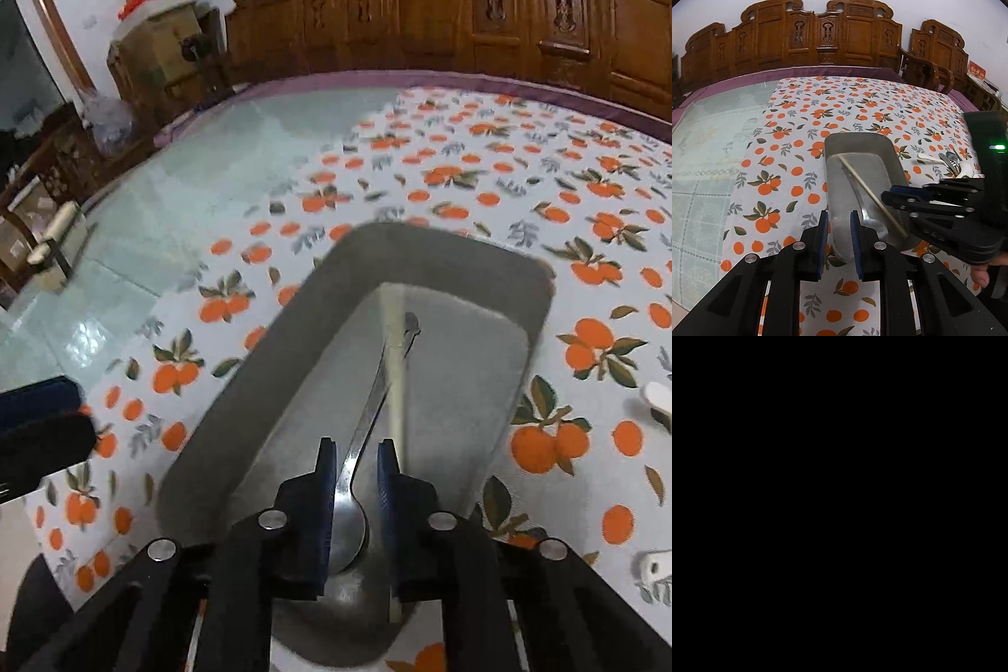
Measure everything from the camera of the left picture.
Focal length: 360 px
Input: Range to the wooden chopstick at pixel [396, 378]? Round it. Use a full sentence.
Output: Measured from the camera, the wooden chopstick at pixel [396, 378] is 0.20 metres away.
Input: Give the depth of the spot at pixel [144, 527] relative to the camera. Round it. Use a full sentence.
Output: From the lens, the spot at pixel [144, 527] is about 0.19 metres away.
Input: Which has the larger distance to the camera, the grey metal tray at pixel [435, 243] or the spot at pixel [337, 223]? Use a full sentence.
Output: Of the grey metal tray at pixel [435, 243] and the spot at pixel [337, 223], the more remote from the camera is the spot at pixel [337, 223].
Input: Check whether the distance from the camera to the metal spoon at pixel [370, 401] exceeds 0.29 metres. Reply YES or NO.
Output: NO.
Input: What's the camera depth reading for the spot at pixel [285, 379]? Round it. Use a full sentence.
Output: The photo places the spot at pixel [285, 379] at a depth of 0.20 metres.
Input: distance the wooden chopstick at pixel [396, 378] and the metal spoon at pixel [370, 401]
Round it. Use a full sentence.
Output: A string stretched from the wooden chopstick at pixel [396, 378] to the metal spoon at pixel [370, 401] would measure 0.02 metres.
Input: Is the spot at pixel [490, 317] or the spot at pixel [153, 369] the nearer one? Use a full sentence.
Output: In the comparison between the spot at pixel [490, 317] and the spot at pixel [153, 369], the closer to the camera is the spot at pixel [490, 317].
